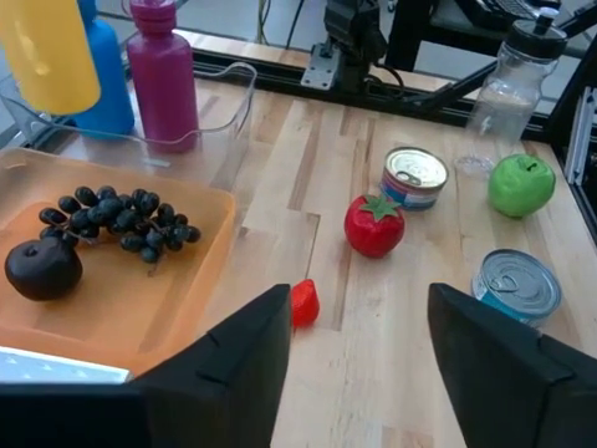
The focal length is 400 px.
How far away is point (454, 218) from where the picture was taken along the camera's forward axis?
1.689 feet

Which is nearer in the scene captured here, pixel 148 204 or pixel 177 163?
pixel 148 204

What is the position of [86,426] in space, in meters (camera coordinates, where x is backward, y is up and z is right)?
(-0.037, -0.018, -0.019)

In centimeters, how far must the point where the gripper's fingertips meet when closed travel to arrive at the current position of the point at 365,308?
31.1

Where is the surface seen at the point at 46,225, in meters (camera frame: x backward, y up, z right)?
(-0.453, -0.002, -0.272)

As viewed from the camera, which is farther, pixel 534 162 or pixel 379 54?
pixel 379 54

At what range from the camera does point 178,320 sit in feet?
1.064

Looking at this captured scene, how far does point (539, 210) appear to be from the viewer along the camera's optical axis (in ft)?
1.768

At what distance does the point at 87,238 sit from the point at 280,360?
0.393 meters

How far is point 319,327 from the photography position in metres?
0.389

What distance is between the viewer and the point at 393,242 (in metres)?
0.430

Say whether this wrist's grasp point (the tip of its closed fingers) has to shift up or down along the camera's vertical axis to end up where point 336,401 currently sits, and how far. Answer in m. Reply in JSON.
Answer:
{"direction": "down", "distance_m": 0.131}

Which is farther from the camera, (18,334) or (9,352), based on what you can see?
(18,334)

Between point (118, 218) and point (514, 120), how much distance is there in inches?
19.37

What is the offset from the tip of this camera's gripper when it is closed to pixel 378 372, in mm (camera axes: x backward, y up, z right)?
(-252, -115, 55)

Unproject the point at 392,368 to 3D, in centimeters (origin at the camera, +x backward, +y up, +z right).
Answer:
(-36.4, -13.4, 8.7)

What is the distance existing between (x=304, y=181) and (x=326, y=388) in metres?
0.281

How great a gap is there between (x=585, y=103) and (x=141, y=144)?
66.5cm

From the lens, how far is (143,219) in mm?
412

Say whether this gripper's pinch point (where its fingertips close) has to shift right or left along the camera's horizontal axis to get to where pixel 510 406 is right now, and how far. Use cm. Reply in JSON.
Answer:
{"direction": "right", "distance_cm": 1.9}

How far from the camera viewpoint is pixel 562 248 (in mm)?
490

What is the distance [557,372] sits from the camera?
5.8 centimetres

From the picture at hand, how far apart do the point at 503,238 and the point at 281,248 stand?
0.282 m

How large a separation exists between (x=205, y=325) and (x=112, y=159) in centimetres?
28.2

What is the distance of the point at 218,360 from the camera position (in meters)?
0.065

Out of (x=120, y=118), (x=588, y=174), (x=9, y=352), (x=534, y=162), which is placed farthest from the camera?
(x=588, y=174)

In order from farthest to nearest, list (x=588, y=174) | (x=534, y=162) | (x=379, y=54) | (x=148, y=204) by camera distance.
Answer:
1. (x=588, y=174)
2. (x=379, y=54)
3. (x=534, y=162)
4. (x=148, y=204)
